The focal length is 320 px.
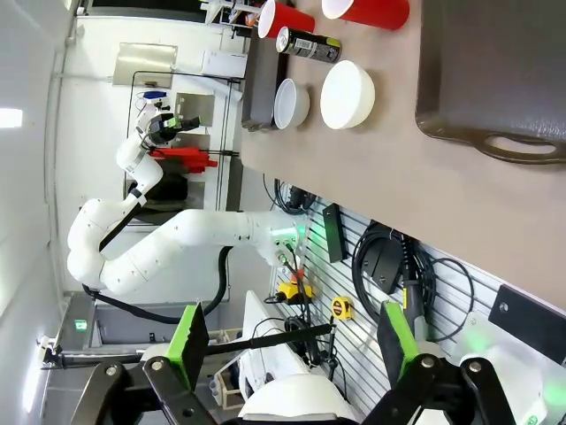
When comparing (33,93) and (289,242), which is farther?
(33,93)

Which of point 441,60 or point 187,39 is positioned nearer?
point 441,60

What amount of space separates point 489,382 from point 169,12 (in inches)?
183.99

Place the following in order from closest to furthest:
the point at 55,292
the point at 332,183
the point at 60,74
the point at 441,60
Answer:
the point at 441,60
the point at 332,183
the point at 60,74
the point at 55,292

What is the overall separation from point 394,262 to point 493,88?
40.8 cm

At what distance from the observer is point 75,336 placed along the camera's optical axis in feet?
10.65

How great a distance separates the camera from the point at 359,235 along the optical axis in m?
0.75

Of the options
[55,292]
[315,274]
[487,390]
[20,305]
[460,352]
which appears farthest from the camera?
[55,292]

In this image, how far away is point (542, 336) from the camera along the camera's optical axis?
0.32 meters

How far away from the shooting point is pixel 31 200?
269.5cm

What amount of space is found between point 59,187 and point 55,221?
1.485ft

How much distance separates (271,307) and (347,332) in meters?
0.47

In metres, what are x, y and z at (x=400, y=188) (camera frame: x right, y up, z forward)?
(0.163, 0.043, 0.429)

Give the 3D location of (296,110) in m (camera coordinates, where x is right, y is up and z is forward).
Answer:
(0.026, 0.221, 0.626)

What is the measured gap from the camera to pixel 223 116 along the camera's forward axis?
13.447 feet

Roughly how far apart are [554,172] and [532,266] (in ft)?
0.31

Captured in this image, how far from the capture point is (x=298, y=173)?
72.0 cm

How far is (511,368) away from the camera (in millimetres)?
333

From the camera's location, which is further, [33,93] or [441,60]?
[33,93]

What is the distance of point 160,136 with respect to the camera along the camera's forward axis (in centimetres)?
91.8

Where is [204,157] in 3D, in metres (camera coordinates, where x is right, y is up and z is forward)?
(-1.017, 0.796, 3.992)

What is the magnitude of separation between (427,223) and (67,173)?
430.1 centimetres

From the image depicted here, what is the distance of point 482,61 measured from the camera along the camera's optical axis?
0.934ft
